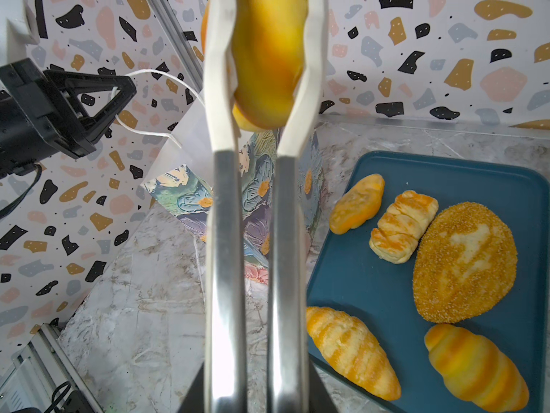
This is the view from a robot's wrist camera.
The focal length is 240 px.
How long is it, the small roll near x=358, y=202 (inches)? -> 4.9
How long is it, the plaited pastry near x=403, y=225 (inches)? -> 4.4
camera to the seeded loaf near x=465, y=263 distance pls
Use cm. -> 29.4
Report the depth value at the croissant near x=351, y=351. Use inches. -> 11.8
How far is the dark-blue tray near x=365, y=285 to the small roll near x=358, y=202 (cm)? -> 12.4
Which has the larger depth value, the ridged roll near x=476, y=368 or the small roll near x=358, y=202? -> small roll
